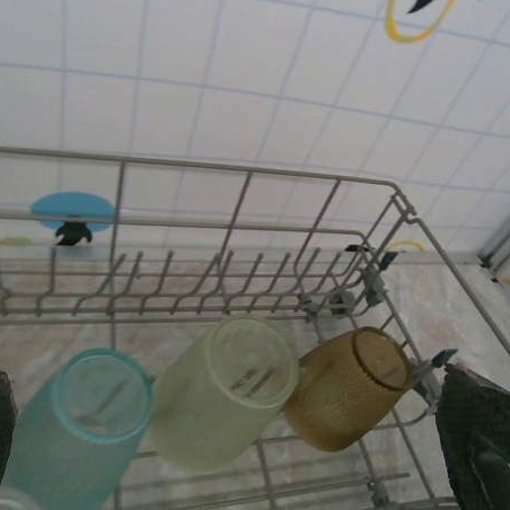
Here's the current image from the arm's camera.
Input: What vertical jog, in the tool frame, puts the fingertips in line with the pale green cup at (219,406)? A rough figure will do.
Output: You'd move 5 in down.
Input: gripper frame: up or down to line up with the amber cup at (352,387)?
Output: Move down.
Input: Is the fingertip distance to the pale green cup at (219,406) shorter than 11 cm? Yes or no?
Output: no
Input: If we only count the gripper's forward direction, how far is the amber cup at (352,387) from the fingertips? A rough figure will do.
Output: 6 in more.
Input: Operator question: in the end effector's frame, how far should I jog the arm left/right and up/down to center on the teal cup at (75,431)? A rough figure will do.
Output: You'd move 3 in left and 4 in down.
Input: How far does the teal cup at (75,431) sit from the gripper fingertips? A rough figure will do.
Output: My estimate: 6 in.
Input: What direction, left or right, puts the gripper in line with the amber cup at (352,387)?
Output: Right, judging by the image.
